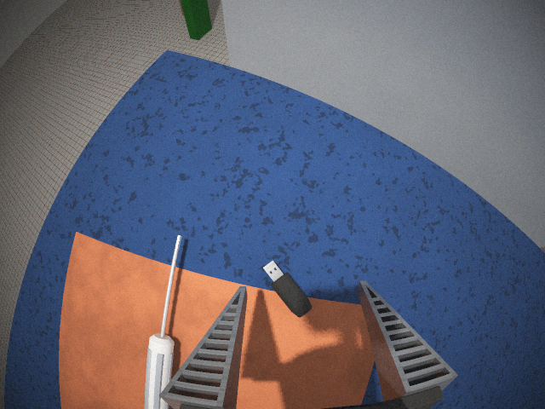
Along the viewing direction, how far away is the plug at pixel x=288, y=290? 15 centimetres
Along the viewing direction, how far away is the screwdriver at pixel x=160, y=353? 13 centimetres
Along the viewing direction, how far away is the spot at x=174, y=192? 18 centimetres
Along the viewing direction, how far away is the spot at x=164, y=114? 20 centimetres
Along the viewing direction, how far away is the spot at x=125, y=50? 136 centimetres
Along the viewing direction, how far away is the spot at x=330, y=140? 19 centimetres
